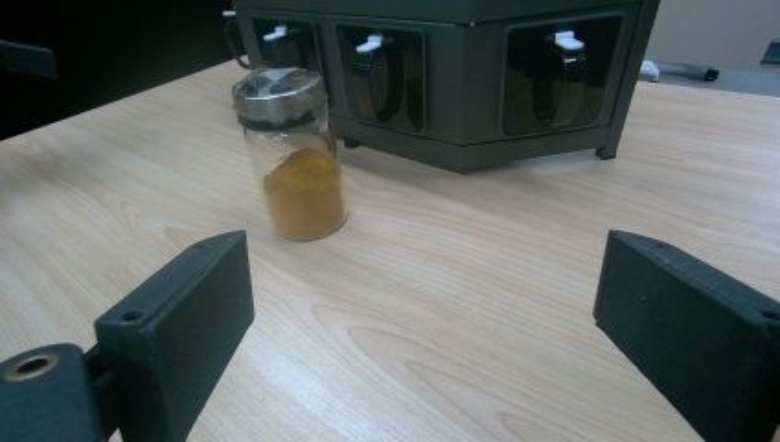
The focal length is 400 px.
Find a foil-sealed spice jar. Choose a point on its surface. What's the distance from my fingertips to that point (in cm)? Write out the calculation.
Where the fingertips would meet: pixel (420, 252), depth ≈ 11.2 cm
Foil-sealed spice jar: pixel (280, 96), depth ≈ 22.8 cm
Forward = object depth - fingertip depth = 22.8 - 11.2 = 11.6 cm
Right of the fingertips ≈ -7.1 cm
Down from the fingertips ≈ -8.0 cm
Total distance = √(forward² + right² + down²) = √(11.6² + (-7.1)² + (-8.0)²) = 15.8 cm
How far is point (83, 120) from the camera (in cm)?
51.5
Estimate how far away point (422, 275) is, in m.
0.256
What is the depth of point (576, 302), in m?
0.229
